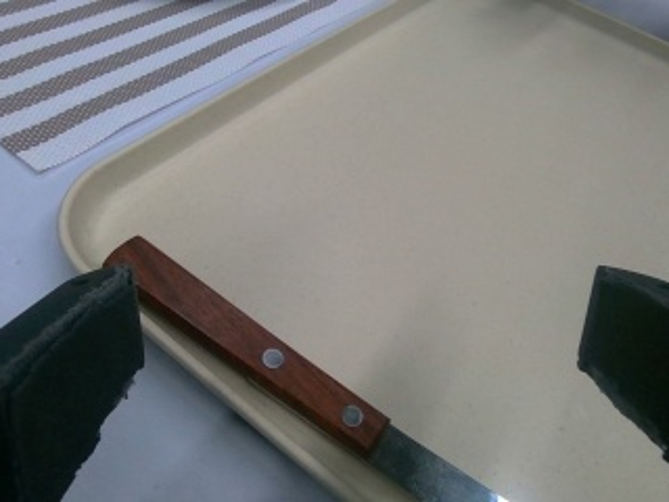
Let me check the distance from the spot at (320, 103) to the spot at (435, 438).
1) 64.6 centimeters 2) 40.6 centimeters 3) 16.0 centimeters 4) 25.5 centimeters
3
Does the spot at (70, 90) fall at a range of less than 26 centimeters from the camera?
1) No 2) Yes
2
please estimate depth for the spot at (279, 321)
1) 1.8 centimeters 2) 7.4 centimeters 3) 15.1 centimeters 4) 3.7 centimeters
3
